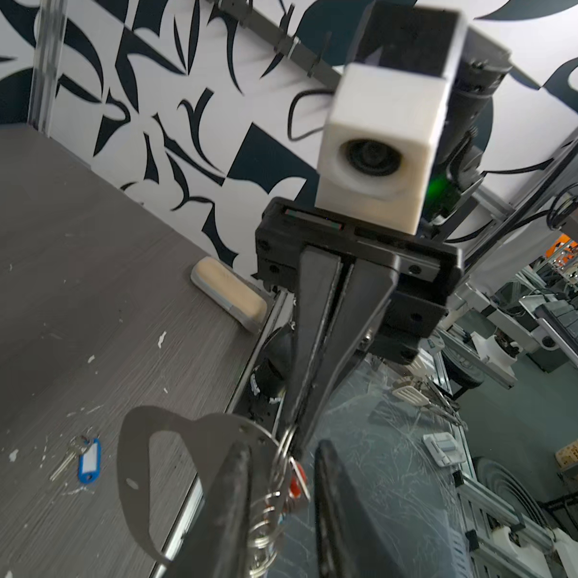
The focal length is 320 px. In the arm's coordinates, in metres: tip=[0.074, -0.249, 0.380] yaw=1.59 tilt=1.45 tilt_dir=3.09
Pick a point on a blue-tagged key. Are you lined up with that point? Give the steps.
Blue-tagged key: at (88, 460)
Going straight down, the gripper lands: below the picture
Gap right in the picture: about -0.053 m
Gap up in the picture: about 0.153 m
Picture right, in the arm's axes = (cos(yaw), sin(yaw)) = (cos(1.59), sin(1.59)) = (-0.019, 1.000)
Picture up, in the arm's axes = (-sin(yaw), cos(yaw)) = (-1.000, -0.019)
Move = gap right * picture right + gap up * picture up = -0.053 * (-0.019, 1.000) + 0.153 * (-1.000, -0.019) = (-0.152, -0.056) m
Target = tip + move = (0.074, -0.249) + (-0.152, -0.056) = (-0.078, -0.305) m
Distance to move = sqrt((-0.152)^2 + (-0.056)^2) = 0.162 m
Lined up (within 0.02 m)? 0.162 >= 0.02, so no
